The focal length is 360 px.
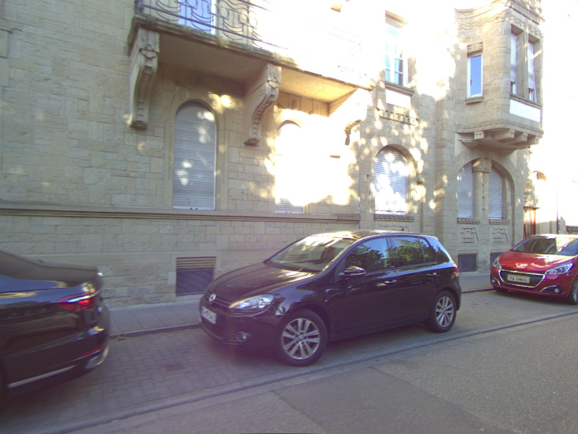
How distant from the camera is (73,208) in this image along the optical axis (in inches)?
228

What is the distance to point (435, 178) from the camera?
1124cm

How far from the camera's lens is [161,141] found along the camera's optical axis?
6606 millimetres

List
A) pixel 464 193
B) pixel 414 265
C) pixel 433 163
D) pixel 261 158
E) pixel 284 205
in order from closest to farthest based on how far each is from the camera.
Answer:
pixel 414 265 < pixel 261 158 < pixel 284 205 < pixel 433 163 < pixel 464 193

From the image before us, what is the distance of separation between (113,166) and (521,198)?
14.9 m

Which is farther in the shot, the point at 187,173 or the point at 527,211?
the point at 527,211

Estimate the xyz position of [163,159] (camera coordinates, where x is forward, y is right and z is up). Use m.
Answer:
(6.64, -2.37, 1.03)

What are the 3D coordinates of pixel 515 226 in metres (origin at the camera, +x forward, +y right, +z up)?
(13.24, 8.28, -0.34)

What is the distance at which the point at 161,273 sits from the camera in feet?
21.4

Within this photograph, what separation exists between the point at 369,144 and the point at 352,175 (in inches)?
52.1

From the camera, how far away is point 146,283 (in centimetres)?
638

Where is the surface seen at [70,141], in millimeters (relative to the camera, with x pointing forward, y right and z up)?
(5847, -3648, 1213)

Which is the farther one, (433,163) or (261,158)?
(433,163)

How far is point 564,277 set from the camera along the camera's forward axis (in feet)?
25.4

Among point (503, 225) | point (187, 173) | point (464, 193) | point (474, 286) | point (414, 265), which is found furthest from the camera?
point (503, 225)

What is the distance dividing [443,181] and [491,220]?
2.94 m

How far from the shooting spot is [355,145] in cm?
917

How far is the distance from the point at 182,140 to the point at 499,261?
25.6 feet

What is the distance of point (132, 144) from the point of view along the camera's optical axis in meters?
6.32

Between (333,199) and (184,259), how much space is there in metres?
3.87

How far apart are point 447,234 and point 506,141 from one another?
11.6 ft

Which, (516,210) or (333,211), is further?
(516,210)

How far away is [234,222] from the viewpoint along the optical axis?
291 inches
